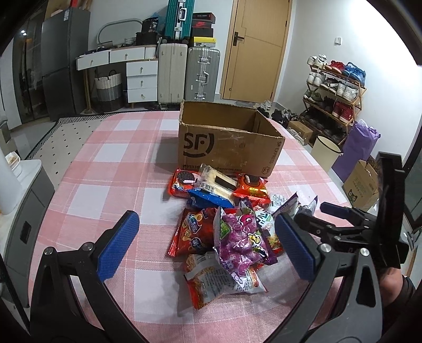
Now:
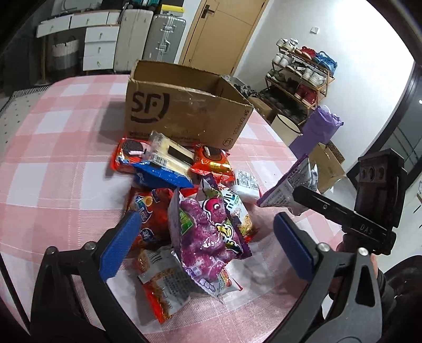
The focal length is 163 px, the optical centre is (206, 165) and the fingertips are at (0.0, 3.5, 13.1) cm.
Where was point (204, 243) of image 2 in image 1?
[237, 244]
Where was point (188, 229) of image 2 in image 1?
[226, 234]
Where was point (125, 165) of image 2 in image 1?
[180, 191]
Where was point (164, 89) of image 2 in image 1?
[209, 130]
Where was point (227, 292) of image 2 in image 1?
[255, 293]
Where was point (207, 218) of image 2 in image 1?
[240, 227]
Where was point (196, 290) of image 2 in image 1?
[228, 284]
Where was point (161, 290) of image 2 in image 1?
[201, 283]
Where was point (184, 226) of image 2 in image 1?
[223, 232]
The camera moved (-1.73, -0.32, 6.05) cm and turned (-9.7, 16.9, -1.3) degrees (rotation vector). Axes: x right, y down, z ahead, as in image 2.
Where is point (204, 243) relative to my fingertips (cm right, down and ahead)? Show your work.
Same point in image 1: (237, 244)
Lens distortion: too large to triangulate
Depth ≈ 12.1 cm
Right of the camera ≈ -0.1 cm
Down from the camera ≈ 6.3 cm
From the fingertips = (right, down, depth) - fingertips = (-0.1, 6.3, 12.1) - (0.0, 3.5, 13.1) = (-0.1, 2.8, -1.0) cm
Is that point where the fingertips would close? no
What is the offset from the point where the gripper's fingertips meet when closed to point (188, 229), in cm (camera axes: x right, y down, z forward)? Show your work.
Same point in image 1: (226, 234)
Lens distortion: too large to triangulate
Depth ≈ 12.5 cm
Right of the camera ≈ -1.4 cm
Down from the camera ≈ 5.2 cm
From the fingertips = (right, down, depth) - fingertips = (-1.4, 5.2, 12.5) - (0.0, 3.5, 13.1) = (-1.4, 1.7, -0.6) cm
Is that point where the fingertips would close? maybe
